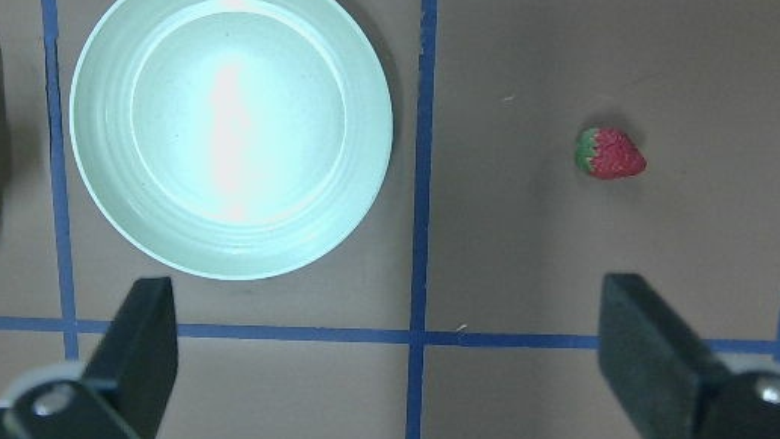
I need to center on the plate seen at (230, 127). Shift left or right?
left
Compared with the jaws, is the strawberry seen at (606, 155) on the left or the right?
right
After going 20 cm forward, am I still short of the strawberry seen at (606, 155)?
yep
Please estimate how far the plate seen at (230, 127) lies ahead of the gripper tips along its pointing axis. No need to be exact.
roughly 28 cm
